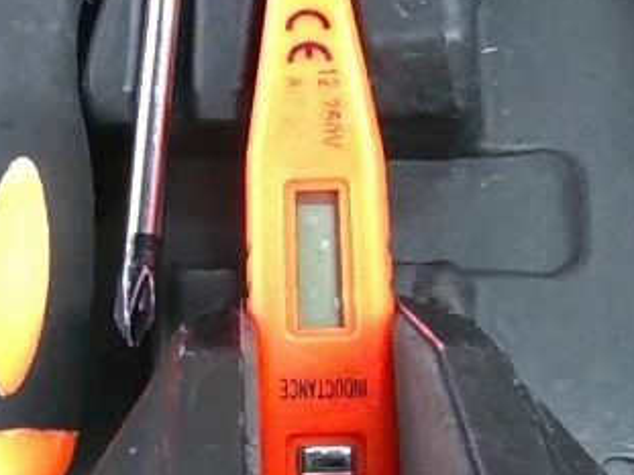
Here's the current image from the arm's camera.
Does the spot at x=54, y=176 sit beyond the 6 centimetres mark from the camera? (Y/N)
Y
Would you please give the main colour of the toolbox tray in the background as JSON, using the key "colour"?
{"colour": "dark grey"}
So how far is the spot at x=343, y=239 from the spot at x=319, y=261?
It comes to 0.4 centimetres.
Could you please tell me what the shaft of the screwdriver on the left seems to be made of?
It seems to be made of shiny metal.
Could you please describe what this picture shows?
The picture shows an orange voltage tester with a small display window, held between two dark gripper fingers over a dark tool case, with a screwdriver shaft and part of a black-and-orange object to its left.
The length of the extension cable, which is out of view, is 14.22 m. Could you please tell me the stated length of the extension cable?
It is 14.22 m.
